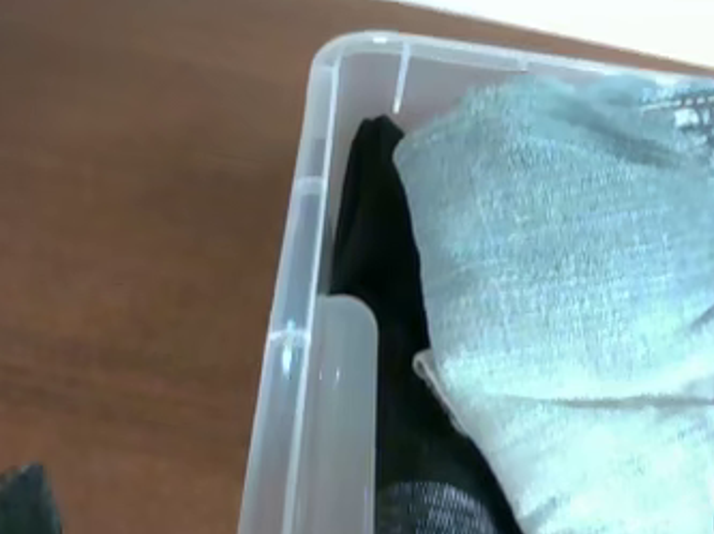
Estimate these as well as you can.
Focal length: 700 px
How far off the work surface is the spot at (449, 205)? Around 14.0 centimetres.
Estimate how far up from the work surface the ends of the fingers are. Around 16.5 centimetres.
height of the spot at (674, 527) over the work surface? Around 12.0 centimetres.
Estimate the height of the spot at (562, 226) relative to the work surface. Around 14.6 centimetres.
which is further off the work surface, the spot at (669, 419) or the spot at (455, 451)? The spot at (669, 419).
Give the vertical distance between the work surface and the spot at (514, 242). Around 14.1 centimetres.
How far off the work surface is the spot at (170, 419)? Around 0.0 centimetres.
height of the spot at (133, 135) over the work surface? Around 0.0 centimetres.
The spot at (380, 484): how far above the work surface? Around 9.4 centimetres.
